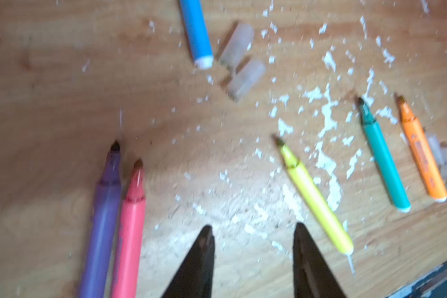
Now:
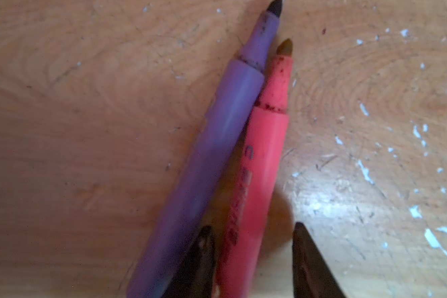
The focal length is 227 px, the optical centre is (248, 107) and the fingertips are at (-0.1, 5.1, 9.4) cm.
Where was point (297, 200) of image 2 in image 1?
[162, 241]
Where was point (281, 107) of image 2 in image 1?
[138, 197]
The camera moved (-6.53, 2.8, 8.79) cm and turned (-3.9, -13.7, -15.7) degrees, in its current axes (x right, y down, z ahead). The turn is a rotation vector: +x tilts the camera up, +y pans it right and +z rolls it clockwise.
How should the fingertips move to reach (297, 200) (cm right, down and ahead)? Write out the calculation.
In image 1: (162, 241)
Lens distortion: small
Corrected for the turn = (162, 241) rotated by (3.9, 13.7, 15.7) degrees = (194, 194)
Parallax in x = 194 - 297 = -103 px
Pixels from centre = 194 - 248 = -54 px
Depth = (focal length * move right - pixels from centre * move ahead) / parallax = (227 * (-6.53) - (-54) * 8.79) / (-103) = (-1482.31 - (-474.66)) / (-103) = -1007.65 / (-103) = 9.8 cm
Right of the camera ~ 2.1 cm
Down from the camera ~ 3.7 cm
From the fingertips = (right, down, depth) - fingertips = (2.1, 3.7, 9.8) - (-0.1, 5.1, 9.4) = (2.2, -1.4, 0.4) cm
Between the fingers? maybe
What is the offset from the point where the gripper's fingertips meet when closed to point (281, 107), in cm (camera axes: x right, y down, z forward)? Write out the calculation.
In image 1: (138, 197)
Lens distortion: small
Corrected for the turn = (138, 197) rotated by (3.9, 13.7, 15.7) degrees = (184, 150)
Parallax in x = 184 - 281 = -97 px
Pixels from centre = 184 - 248 = -64 px
Depth = (focal length * move right - pixels from centre * move ahead) / parallax = (227 * (-6.53) - (-64) * 8.79) / (-97) = (-1482.31 - (-562.56)) / (-97) = -919.75 / (-97) = 9.5 cm
Right of the camera = (x - centre x) * depth / focal length = (281 - 248) * 9.5 / 227 = 1.4 cm
Down from the camera = (y - centre y) * depth / focal length = (107 - 107) * 9.5 / 227 = 0.0 cm
From the fingertips = (right, down, depth) - fingertips = (1.4, 0.0, 9.5) - (-0.1, 5.1, 9.4) = (1.5, -5.1, 0.1) cm
Between the fingers? no
